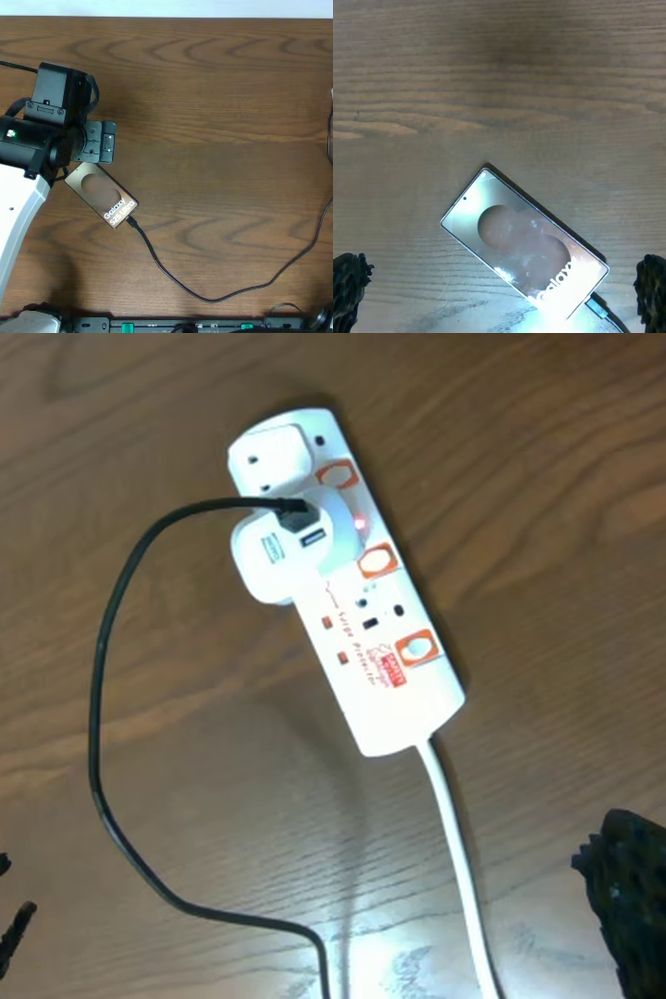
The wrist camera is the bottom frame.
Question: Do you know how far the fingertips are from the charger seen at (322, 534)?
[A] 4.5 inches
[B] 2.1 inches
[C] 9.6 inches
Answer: [C]

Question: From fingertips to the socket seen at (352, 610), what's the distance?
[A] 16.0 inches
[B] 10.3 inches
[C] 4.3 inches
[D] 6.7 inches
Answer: [B]

